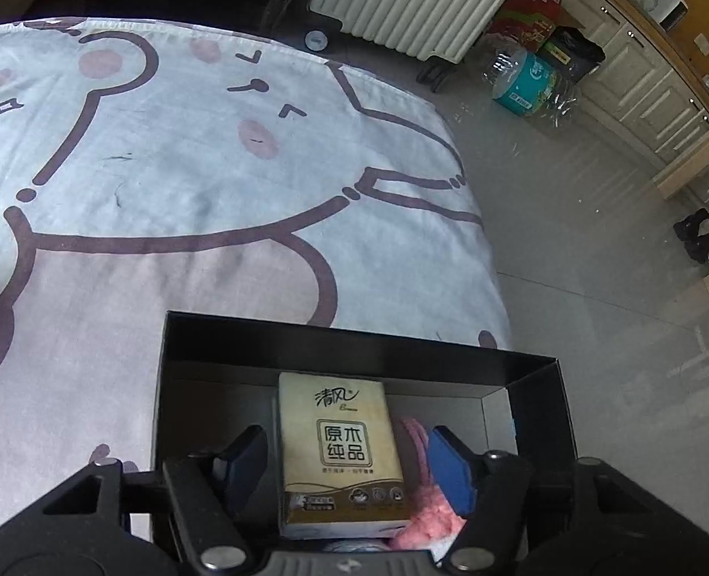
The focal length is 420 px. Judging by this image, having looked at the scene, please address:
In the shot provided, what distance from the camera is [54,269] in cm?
18.9

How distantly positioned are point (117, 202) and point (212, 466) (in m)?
0.20

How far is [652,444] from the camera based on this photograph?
614 mm

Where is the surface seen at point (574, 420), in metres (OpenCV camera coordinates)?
(0.329, 0.188, 0.542)

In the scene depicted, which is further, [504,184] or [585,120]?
[585,120]

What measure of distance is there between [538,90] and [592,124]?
0.70m

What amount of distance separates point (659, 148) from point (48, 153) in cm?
222.2

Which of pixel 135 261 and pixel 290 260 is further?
pixel 290 260

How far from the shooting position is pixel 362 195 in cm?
31.4

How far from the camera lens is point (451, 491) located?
0.10m

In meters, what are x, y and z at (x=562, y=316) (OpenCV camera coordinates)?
(0.348, 0.040, 0.644)

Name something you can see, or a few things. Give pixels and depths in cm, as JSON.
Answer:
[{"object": "black box", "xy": [349, 346], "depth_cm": 17.3}, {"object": "cartoon-print sheet", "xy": [152, 162], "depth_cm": 25.2}, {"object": "tissue pack", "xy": [338, 450], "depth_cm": 17.0}]

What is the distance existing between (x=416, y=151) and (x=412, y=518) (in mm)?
315

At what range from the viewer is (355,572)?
0.173ft

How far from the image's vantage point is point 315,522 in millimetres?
150

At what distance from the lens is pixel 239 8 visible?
0.62 m

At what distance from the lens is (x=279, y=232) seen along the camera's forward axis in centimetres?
26.2

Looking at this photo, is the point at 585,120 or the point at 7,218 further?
the point at 585,120
